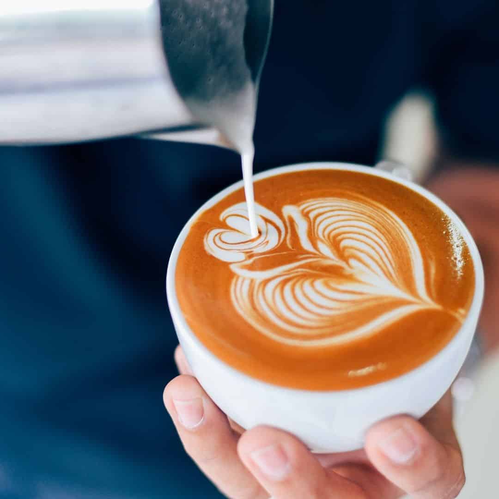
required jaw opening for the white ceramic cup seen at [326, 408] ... 9 cm
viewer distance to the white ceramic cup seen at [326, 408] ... 21 cm
